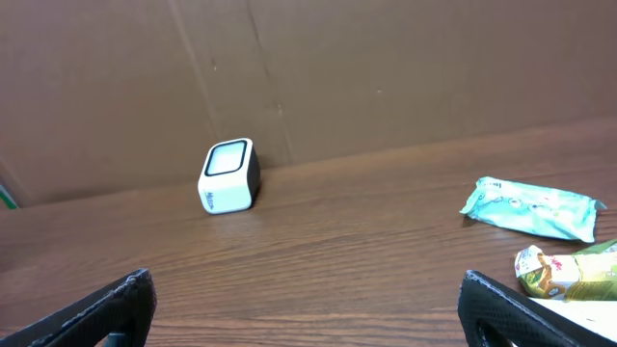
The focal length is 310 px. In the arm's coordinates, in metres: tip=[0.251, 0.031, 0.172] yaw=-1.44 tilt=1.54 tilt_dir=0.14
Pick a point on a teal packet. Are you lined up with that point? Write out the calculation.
Teal packet: at (543, 211)
Going straight down, the gripper lands: below the image
Gap right in the image ≈ 0.212 m
Gap up in the image ≈ 0.200 m
Image right, in the arm's axes = (cos(yaw), sin(yaw)) = (cos(-1.44), sin(-1.44)) = (0.130, -0.991)
Image up, in the arm's axes = (-sin(yaw), cos(yaw)) = (0.991, 0.130)
Move = gap right × image right + gap up × image up = 0.212 × (0.130, -0.991) + 0.200 × (0.991, 0.130) = (0.226, -0.184) m
Target = tip + move = (0.251, 0.031) + (0.226, -0.184) = (0.477, -0.153) m
Length of the move = √(0.226² + (-0.184)²) = 0.291 m
Lined up (within 0.02 m)? 0.291 ≥ 0.02, so no
